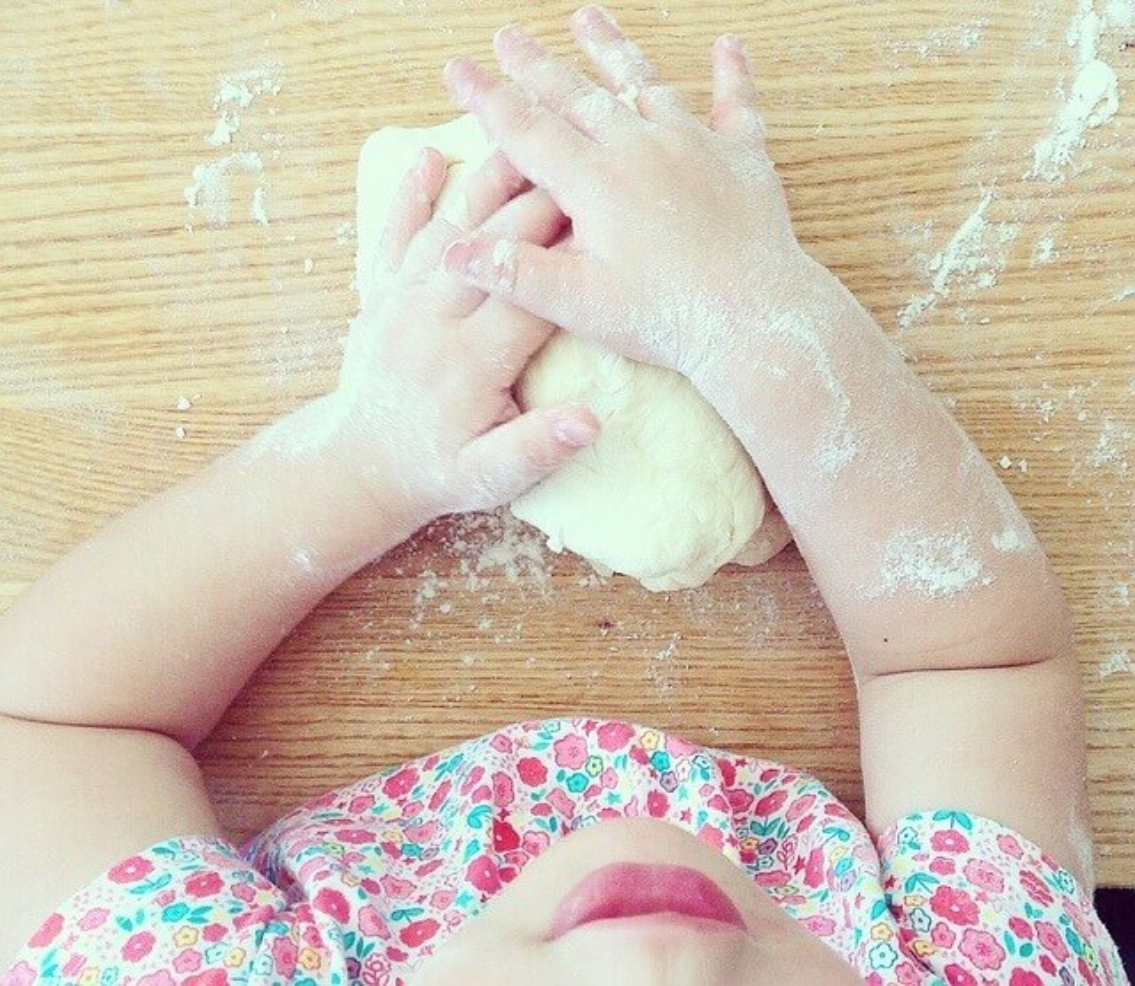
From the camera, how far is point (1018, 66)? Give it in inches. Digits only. 24.3
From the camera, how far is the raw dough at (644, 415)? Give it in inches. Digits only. 22.7
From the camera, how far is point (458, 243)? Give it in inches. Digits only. 22.4
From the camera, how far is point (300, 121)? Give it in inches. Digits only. 24.8
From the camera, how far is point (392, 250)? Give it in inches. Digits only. 23.0
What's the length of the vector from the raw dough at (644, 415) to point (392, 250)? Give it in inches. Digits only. 3.6
